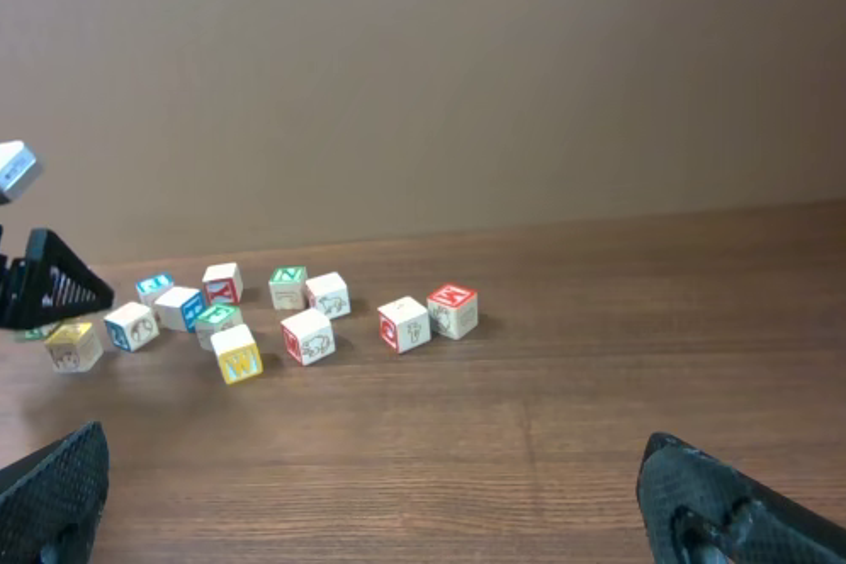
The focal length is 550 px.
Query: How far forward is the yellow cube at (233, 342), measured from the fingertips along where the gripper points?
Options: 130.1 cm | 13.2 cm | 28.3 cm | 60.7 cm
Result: 28.3 cm
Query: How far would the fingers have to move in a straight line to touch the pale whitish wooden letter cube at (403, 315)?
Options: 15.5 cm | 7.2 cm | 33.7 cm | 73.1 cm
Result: 33.7 cm
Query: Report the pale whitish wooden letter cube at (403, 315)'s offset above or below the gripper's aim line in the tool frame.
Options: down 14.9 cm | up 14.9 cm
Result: down 14.9 cm
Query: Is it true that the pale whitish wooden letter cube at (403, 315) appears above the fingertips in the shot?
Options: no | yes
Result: yes
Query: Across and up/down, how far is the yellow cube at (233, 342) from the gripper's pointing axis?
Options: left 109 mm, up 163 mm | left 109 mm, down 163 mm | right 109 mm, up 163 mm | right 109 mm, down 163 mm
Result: left 109 mm, down 163 mm
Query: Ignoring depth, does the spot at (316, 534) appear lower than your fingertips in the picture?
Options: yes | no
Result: yes
